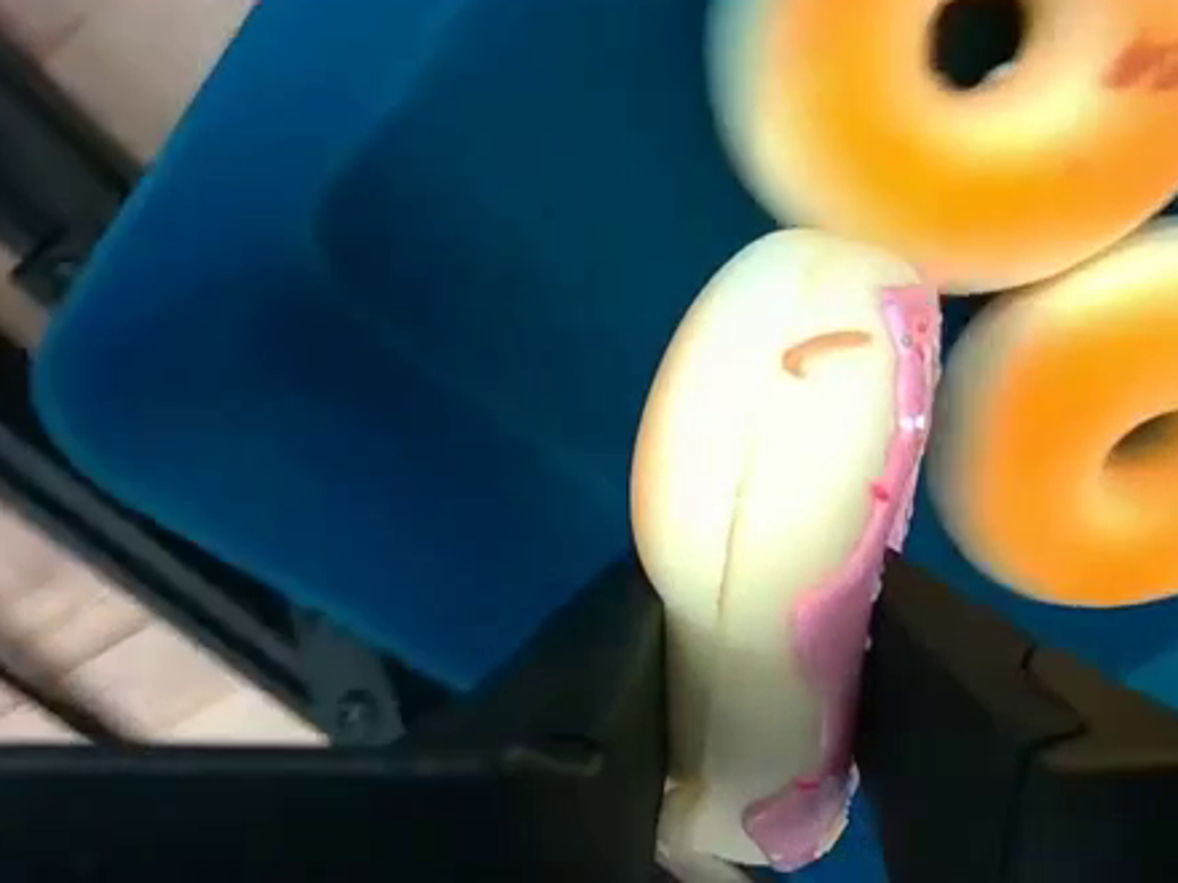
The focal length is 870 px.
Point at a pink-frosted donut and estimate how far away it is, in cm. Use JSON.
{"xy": [780, 509], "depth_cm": 8.1}
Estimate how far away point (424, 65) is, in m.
0.159
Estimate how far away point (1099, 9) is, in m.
0.125
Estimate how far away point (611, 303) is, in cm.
18.6
